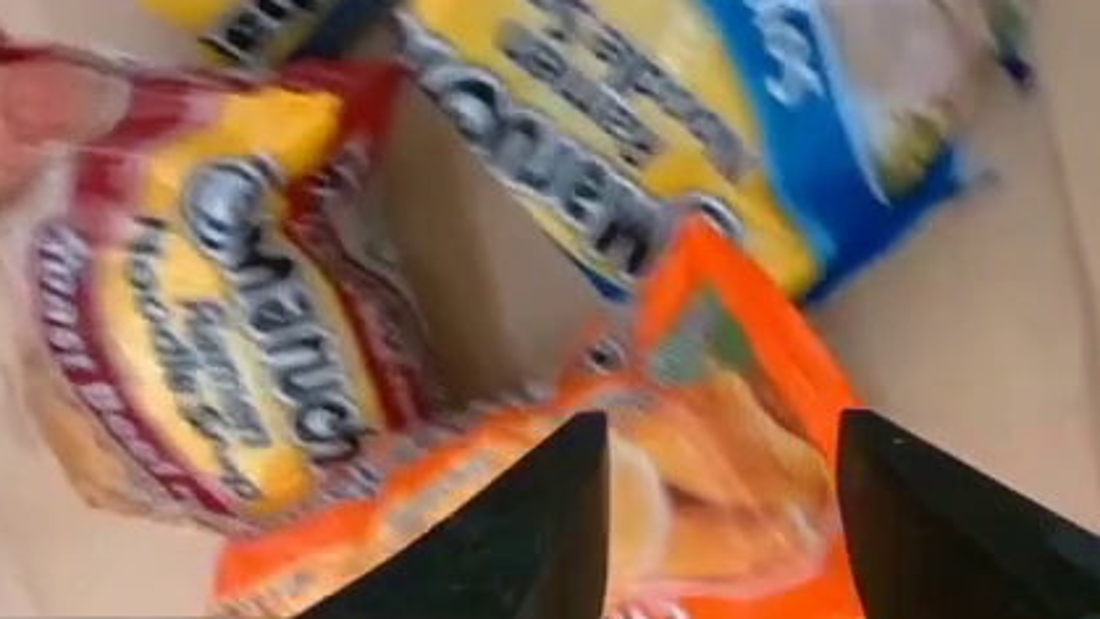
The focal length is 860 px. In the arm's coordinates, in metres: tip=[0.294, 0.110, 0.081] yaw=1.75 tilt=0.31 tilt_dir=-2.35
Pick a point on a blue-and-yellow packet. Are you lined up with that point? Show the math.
Blue-and-yellow packet: pixel (686, 95)
Going straight down, the gripper lands at: (753, 386)
Error right in the picture ≈ -0.013 m
Error up in the picture ≈ 0.048 m
Picture right, in the arm's axes = (cos(yaw), sin(yaw)) = (cos(1.75), sin(1.75)) = (-0.178, 0.984)
Picture up, in the arm's axes = (-sin(yaw), cos(yaw)) = (-0.984, -0.178)
Move = error right * picture right + error up * picture up = -0.013 * (-0.178, 0.984) + 0.048 * (-0.984, -0.178) = (-0.045, -0.021) m
Goal = tip + move = (0.294, 0.110) + (-0.045, -0.021) = (0.249, 0.089) m
Distance to move = sqrt((-0.045)^2 + (-0.021)^2) = 0.050 m
Lined up (within 0.02 m)? 0.050 >= 0.02, so no
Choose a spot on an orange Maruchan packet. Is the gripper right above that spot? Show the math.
Orange Maruchan packet: pixel (686, 515)
Going straight down, the gripper lands at: (753, 386)
Error right in the picture ≈ -0.010 m
Error up in the picture ≈ -0.023 m
Picture right, in the arm's axes = (cos(yaw), sin(yaw)) = (cos(1.75), sin(1.75)) = (-0.178, 0.984)
Picture up, in the arm's axes = (-sin(yaw), cos(yaw)) = (-0.984, -0.178)
Move = error right * picture right + error up * picture up = -0.010 * (-0.178, 0.984) + (-0.023) * (-0.984, -0.178) = (0.024, -0.006) m
Goal = tip + move = (0.294, 0.110) + (0.024, -0.006) = (0.318, 0.104) m
Distance to move = sqrt(0.024^2 + (-0.006)^2) = 0.025 m
Lined up (within 0.02 m)? 0.025 >= 0.02, so no
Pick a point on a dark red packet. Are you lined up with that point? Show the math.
Dark red packet: pixel (187, 279)
Going straight down, the gripper lands at: (753, 386)
Error right in the picture ≈ -0.102 m
Error up in the picture ≈ 0.016 m
Picture right, in the arm's axes = (cos(yaw), sin(yaw)) = (cos(1.75), sin(1.75)) = (-0.178, 0.984)
Picture up, in the arm's axes = (-sin(yaw), cos(yaw)) = (-0.984, -0.178)
Move = error right * picture right + error up * picture up = -0.102 * (-0.178, 0.984) + 0.016 * (-0.984, -0.178) = (0.002, -0.103) m
Goal = tip + move = (0.294, 0.110) + (0.002, -0.103) = (0.296, 0.007) m
Distance to move = sqrt(0.002^2 + (-0.103)^2) = 0.103 m
Lined up (within 0.02 m)? 0.103 >= 0.02, so no
